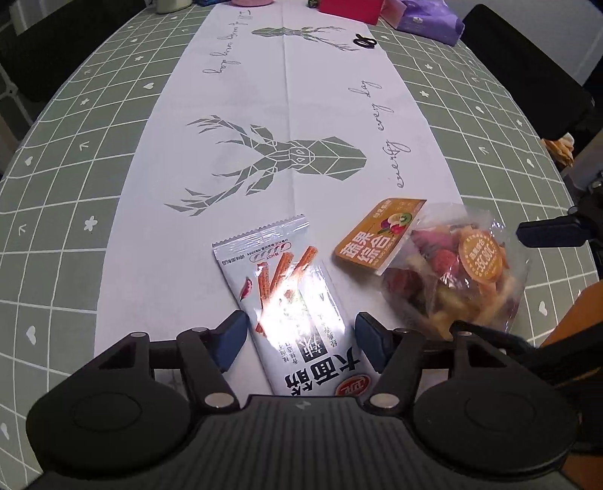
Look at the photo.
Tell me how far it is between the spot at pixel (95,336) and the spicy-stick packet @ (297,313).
approx. 5.4 inches
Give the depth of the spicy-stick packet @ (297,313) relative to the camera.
approx. 6.2 inches
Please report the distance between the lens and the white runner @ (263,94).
approx. 9.9 inches
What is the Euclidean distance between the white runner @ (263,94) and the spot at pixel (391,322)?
approx. 9.5 inches
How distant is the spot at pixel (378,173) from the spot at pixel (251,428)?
approx. 8.4 inches
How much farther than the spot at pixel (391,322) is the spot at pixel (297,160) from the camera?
approx. 1.8 inches
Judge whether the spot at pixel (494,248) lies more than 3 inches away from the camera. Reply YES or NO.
YES
